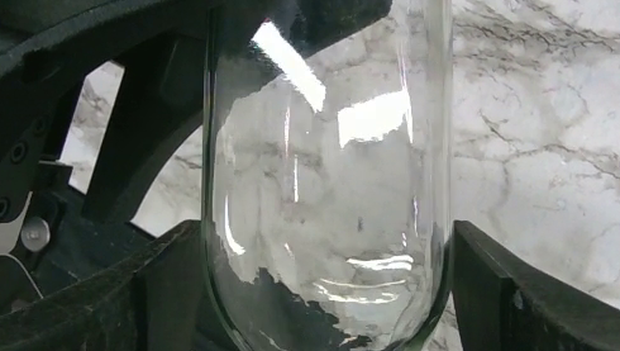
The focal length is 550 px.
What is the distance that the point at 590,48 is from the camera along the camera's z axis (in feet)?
1.15

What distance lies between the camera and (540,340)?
7.2cm

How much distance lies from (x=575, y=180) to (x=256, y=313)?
28.9 cm

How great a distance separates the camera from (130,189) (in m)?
0.18

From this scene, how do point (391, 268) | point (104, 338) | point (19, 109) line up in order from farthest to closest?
point (391, 268)
point (19, 109)
point (104, 338)

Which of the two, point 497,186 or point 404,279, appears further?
point 497,186

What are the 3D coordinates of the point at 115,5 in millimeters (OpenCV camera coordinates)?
(-35, -31, 101)

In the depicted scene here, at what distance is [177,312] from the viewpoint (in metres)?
0.12

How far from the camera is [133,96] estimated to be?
17.8cm

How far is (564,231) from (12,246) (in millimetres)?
316

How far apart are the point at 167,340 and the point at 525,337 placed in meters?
0.07

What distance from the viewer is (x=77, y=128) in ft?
1.59

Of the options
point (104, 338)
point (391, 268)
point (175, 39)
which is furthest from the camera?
point (175, 39)

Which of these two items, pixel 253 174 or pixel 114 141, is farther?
pixel 114 141

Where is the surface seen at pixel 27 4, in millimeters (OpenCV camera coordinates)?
(-53, -32, 106)

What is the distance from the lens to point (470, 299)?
0.366 feet

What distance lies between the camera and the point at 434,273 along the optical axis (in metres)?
0.14

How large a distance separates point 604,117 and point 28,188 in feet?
1.10

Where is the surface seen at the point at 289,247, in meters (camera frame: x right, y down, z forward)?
(-0.005, 0.018, 0.136)

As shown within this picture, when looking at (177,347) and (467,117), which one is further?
(467,117)

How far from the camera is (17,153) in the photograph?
145 mm

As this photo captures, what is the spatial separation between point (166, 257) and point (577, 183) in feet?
1.03

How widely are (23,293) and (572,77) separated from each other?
33.4cm
